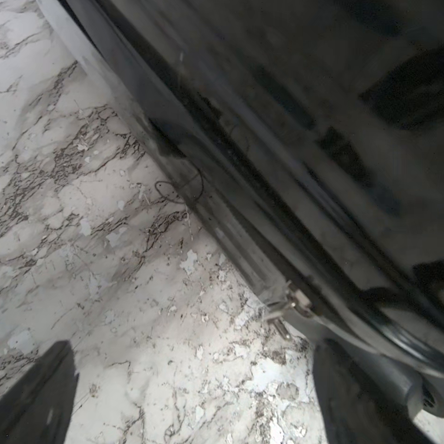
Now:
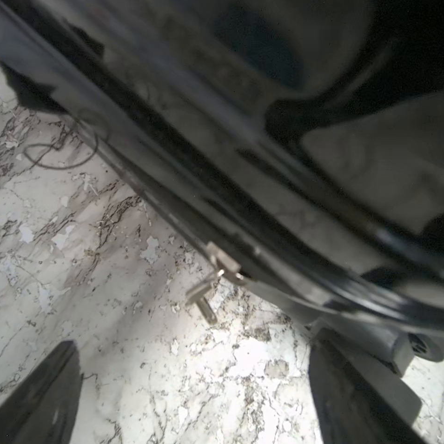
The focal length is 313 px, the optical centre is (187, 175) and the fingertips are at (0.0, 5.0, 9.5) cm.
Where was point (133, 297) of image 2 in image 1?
[169, 301]
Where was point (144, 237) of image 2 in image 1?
[185, 249]
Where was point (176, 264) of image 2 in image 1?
[210, 279]
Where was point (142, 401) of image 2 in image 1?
[166, 394]
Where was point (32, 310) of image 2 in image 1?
[82, 295]
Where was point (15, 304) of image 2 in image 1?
[68, 286]
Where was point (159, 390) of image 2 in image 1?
[181, 387]
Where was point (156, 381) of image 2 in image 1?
[180, 379]
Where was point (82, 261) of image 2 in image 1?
[130, 261]
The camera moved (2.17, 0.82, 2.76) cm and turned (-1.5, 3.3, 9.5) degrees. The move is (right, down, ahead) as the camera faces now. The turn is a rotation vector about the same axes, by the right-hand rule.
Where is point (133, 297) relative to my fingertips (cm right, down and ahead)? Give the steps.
Same point in image 1: (169, 301)
Lens distortion: small
Corrected for the turn = (169, 301) rotated by (1.5, -3.3, -9.5) degrees = (171, 295)
Shift in x = 171 − 133 = 38 px
Pixels from centre = 171 − 187 = -16 px
Depth = (focal length × move right − pixels from centre × move ahead) / shift = (313 × 2.17 − (-16) × 2.76) / 38 = (679.21 − (-44.16)) / 38 = 723.37 / 38 = 19.0 cm
Right of the camera ≈ -3.3 cm
Down from the camera ≈ 7.0 cm
Offset = (right, down, depth) − fingertips = (-3.3, 7.0, 19.0) − (0.0, 5.0, 9.5) = (-3.3, 2.0, 9.5) cm
Would the fingertips close on that exact spot? no
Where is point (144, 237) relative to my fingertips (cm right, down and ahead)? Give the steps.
Same point in image 1: (185, 249)
Lens distortion: small
Corrected for the turn = (185, 249) rotated by (1.5, -3.3, -9.5) degrees = (179, 241)
Shift in x = 179 − 144 = 35 px
Pixels from centre = 179 − 187 = -8 px
Depth = (focal length × move right − pixels from centre × move ahead) / shift = (313 × 2.17 − (-8) × 2.76) / 35 = (679.21 − (-22.08)) / 35 = 701.29 / 35 = 20.0 cm
Right of the camera ≈ -2.8 cm
Down from the camera ≈ 3.7 cm
Offset = (right, down, depth) − fingertips = (-2.8, 3.7, 20.0) − (0.0, 5.0, 9.5) = (-2.8, -1.3, 10.5) cm
Would the fingertips close on that exact spot? no
